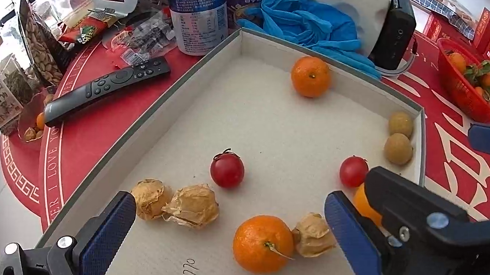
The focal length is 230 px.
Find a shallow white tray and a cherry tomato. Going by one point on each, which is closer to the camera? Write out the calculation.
Shallow white tray: at (199, 70), depth ~ 18.8 cm
Cherry tomato: at (227, 171), depth ~ 14.0 cm
Depths: 14.0 < 18.8
Closer to the camera: cherry tomato
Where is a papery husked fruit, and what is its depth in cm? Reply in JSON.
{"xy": [312, 235], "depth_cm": 10.9}
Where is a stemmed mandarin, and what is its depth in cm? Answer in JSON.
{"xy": [263, 244], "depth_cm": 10.2}
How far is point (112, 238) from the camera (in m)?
0.076
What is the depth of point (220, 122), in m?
0.188
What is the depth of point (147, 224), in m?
0.138
